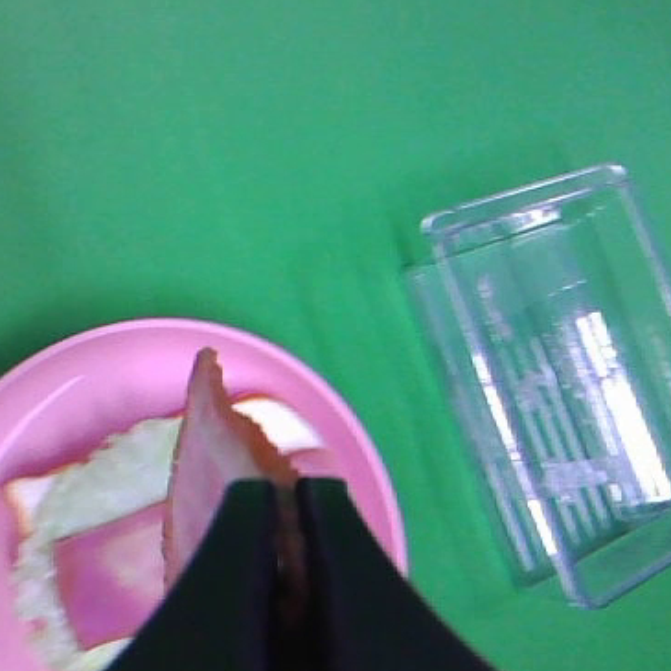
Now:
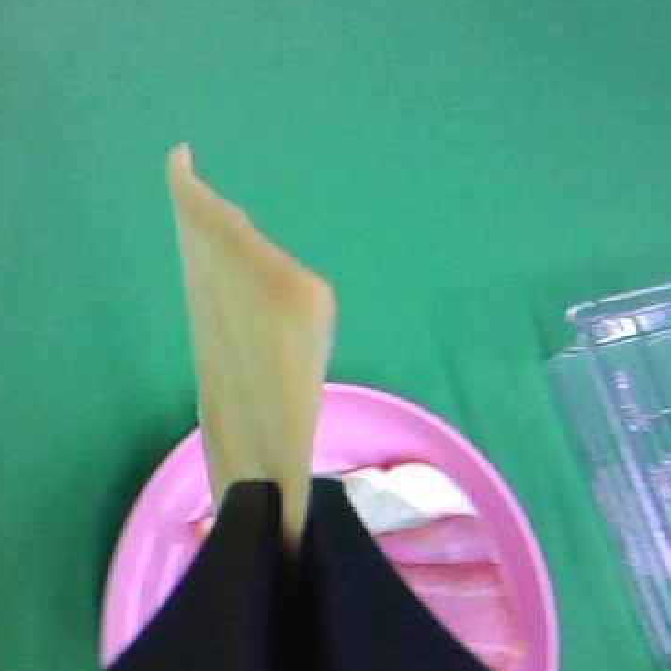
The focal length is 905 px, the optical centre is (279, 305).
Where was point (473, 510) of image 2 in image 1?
[319, 440]
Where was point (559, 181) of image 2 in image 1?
[423, 71]
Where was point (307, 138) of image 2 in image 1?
[132, 29]
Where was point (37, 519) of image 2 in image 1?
out of view
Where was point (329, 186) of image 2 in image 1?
[160, 86]
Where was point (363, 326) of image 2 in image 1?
[201, 247]
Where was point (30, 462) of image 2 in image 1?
out of view
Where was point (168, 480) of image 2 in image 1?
out of view
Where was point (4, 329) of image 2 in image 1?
out of view
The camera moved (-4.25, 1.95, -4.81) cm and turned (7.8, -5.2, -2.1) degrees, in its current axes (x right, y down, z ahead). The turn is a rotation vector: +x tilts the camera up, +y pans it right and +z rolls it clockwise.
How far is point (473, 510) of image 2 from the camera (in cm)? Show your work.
Same point in image 1: (319, 440)
Lens distortion: small
With the camera's turn undone = (319, 440) rotated by (-7.8, 5.2, 2.1) degrees = (397, 574)
Disparity in x = 397 - 473 = -76 px
Pixels from centre = 397 - 279 = 118 px
Depth = (focal length · move right - pixels from centre · move ahead) / disparity = (905 · (-4.25) - 118 · (-4.81)) / (-76) = (-3846.25 - (-567.58)) / (-76) = -3278.67 / (-76) = 43.1 cm
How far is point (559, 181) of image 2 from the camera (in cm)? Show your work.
Same point in image 1: (423, 71)
Lens distortion: small
With the camera's turn undone = (423, 71) rotated by (-7.8, 5.2, 2.1) degrees = (510, 202)
Disparity in x = 510 - 559 = -49 px
Pixels from centre = 510 - 279 = 231 px
Depth = (focal length · move right - pixels from centre · move ahead) / disparity = (905 · (-4.25) - 231 · (-4.81)) / (-49) = (-3846.25 - (-1111.11)) / (-49) = -2735.14 / (-49) = 55.8 cm
